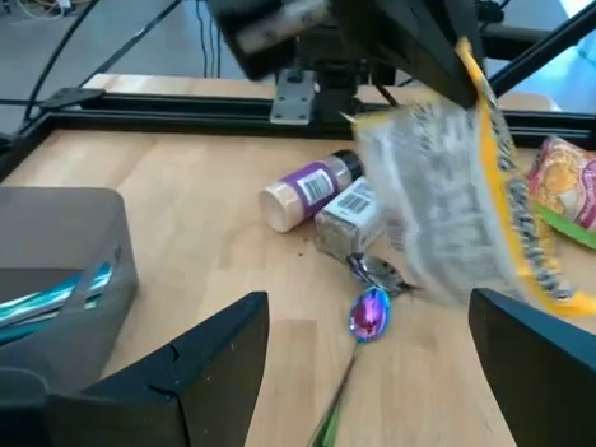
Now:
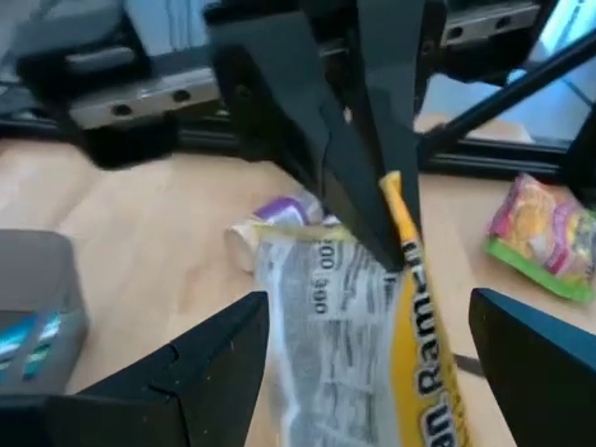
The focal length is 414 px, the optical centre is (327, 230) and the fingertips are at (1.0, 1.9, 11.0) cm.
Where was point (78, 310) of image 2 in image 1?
[128, 263]
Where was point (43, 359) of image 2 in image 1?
[94, 307]
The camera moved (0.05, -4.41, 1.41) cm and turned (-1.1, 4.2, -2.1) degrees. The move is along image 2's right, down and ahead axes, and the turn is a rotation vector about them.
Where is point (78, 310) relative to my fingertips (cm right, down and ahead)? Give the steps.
Same point in image 1: (128, 263)
Lens distortion: small
Corrected for the turn = (128, 263) rotated by (1.1, -4.2, 2.1) degrees = (88, 248)
Disparity in y = 248 - 310 = -62 px
Pixels from centre = 248 - 230 = 18 px
Depth = (focal length × move down - pixels from centre × move ahead) / disparity = (414 × (-4.41) - 18 × 1.41) / (-62) = (-1825.74 - 25.38) / (-62) = -1851.12 / (-62) = 29.9 cm
Right of the camera ≈ -18.2 cm
Down from the camera ≈ 5.8 cm
From the fingertips = (right, down, depth) - fingertips = (-18.2, 5.8, 29.9) - (1.0, 1.9, 11.0) = (-19.2, 3.9, 18.9) cm
Between the fingers? no
